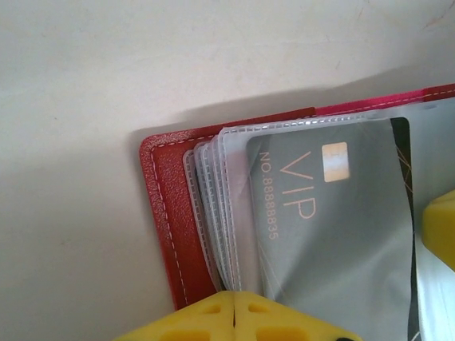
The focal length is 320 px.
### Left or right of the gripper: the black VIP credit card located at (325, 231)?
Right

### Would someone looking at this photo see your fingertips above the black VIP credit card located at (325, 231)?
No

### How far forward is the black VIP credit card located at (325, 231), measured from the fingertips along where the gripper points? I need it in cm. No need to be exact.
1 cm

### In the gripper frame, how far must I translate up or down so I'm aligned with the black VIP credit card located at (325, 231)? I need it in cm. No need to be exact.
Up by 2 cm

